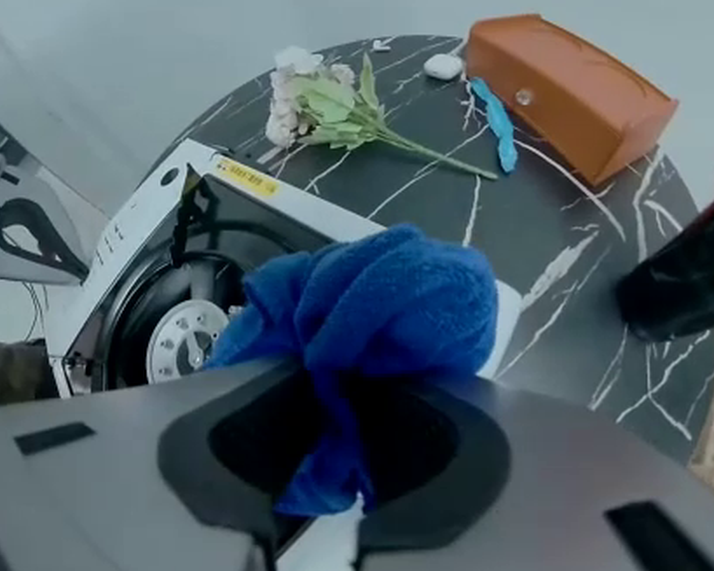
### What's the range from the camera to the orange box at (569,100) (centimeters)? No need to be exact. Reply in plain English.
In camera coordinates, the orange box at (569,100) has a depth of 18 centimeters.

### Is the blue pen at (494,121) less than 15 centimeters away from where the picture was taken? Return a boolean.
False

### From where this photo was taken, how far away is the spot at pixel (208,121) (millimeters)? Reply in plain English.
Looking through the camera, the spot at pixel (208,121) is about 369 millimeters away.

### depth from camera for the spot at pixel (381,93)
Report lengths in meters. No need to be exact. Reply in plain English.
Seen from the camera, the spot at pixel (381,93) lies at a depth of 0.31 meters.

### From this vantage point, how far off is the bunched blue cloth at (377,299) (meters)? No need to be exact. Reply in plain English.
The camera sees the bunched blue cloth at (377,299) at a depth of 0.09 meters.

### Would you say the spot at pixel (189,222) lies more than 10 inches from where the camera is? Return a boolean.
False

